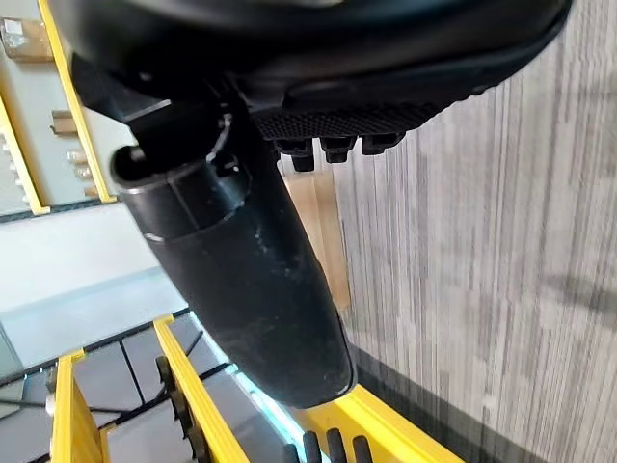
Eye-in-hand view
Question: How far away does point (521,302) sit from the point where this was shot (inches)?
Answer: Approximately 25.6 inches

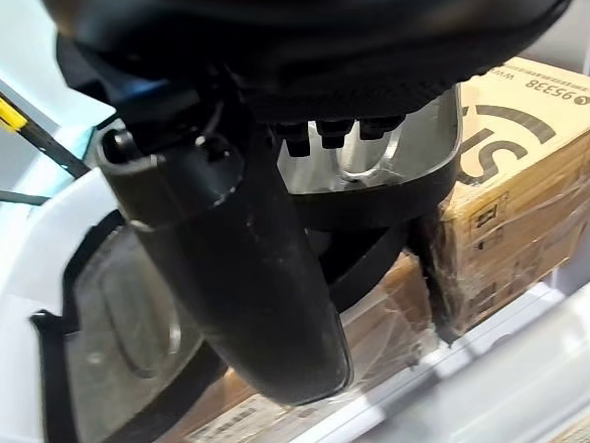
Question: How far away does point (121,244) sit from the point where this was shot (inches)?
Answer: Approximately 13.3 inches

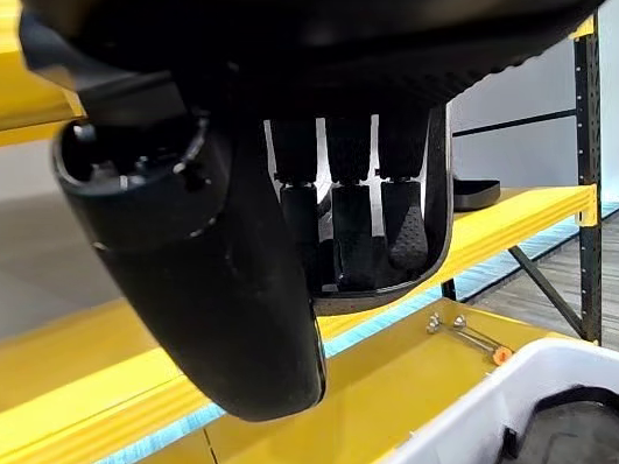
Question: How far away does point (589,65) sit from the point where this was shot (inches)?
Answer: Approximately 29.6 inches

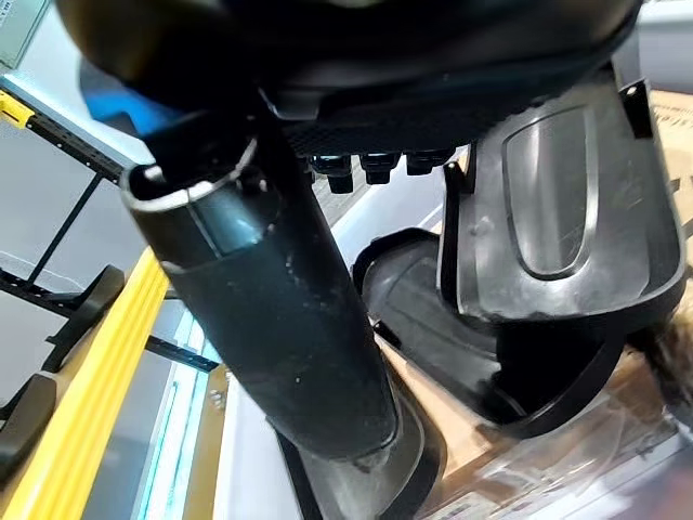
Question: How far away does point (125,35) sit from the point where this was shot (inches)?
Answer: Approximately 1.7 inches

